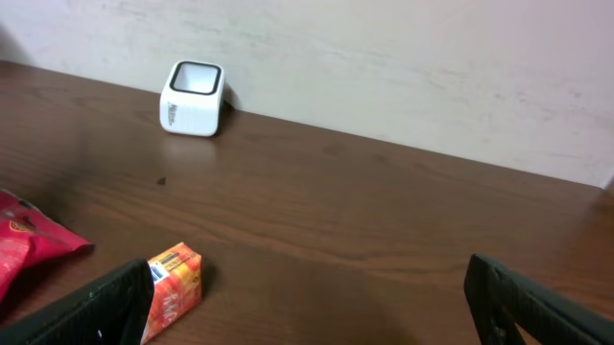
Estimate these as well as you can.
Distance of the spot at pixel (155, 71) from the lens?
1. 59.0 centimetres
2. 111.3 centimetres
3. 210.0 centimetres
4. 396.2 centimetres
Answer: 1. 59.0 centimetres
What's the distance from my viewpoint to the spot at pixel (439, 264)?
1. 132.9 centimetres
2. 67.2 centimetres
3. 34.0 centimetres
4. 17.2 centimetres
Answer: 3. 34.0 centimetres
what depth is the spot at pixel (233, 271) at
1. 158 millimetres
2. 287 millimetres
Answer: 2. 287 millimetres
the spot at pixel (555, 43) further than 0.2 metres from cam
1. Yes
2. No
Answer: 1. Yes
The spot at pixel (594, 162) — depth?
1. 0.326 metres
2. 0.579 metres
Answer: 2. 0.579 metres
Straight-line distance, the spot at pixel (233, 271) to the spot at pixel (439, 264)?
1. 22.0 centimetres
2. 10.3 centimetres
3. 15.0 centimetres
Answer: 1. 22.0 centimetres
